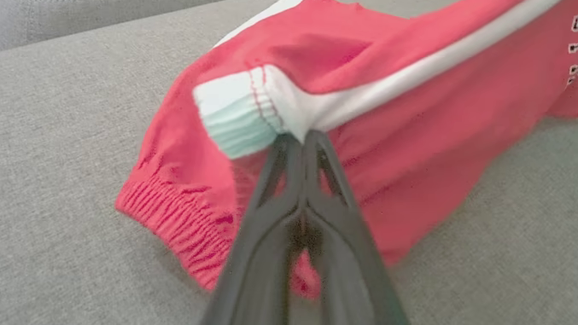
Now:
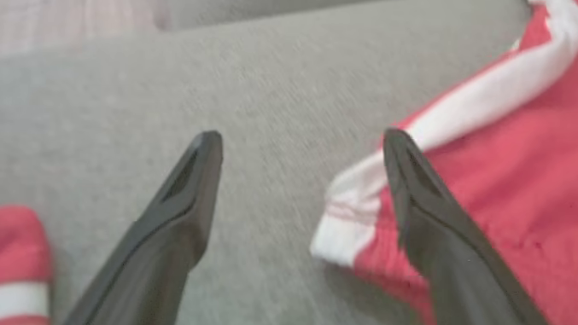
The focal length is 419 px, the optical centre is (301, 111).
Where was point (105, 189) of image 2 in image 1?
out of view
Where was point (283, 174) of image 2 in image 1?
[8, 150]
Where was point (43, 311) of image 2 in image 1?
out of view
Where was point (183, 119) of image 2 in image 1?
out of view
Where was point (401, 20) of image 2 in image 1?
[140, 31]
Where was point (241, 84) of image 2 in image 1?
out of view
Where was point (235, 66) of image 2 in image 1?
out of view
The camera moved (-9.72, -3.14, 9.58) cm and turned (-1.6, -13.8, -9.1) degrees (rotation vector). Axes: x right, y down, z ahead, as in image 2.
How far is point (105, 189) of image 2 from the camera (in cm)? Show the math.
In image 1: out of view, so can't triangulate
Depth by eye ≈ 15.7 cm
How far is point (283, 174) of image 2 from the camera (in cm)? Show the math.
In image 1: (8, 150)
Lens distortion: small
Without the rotation = (8, 150) rotated by (1.6, 13.8, 9.1) degrees = (137, 101)
Shift in x = 137 - 283 = -146 px
Pixels from centre = 137 - 301 = -164 px
Depth = (focal length · move right - pixels from centre · move ahead) / shift = (419 · (-9.72) - (-164) · 9.58) / (-146) = (-4072.68 - (-1571.12)) / (-146) = -2501.56 / (-146) = 17.1 cm
